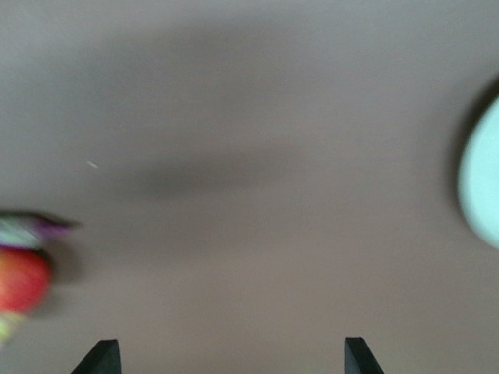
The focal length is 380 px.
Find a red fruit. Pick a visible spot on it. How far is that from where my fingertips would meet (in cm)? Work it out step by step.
Where the fingertips would meet: at (232, 345), depth ≈ 16.4 cm
Red fruit: at (10, 281), depth ≈ 42.5 cm
Ahead = object depth − fingertip depth = 42.5 − 16.4 = 26.1 cm
Right of the fingertips ≈ -26.8 cm
Down from the fingertips ≈ 2.4 cm
Distance = √(ahead² + right² + down²) = √(26.1² + (-26.8)² + 2.4²) = 37.5 cm
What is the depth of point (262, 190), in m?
0.413
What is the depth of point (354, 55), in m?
0.340
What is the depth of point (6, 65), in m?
0.363
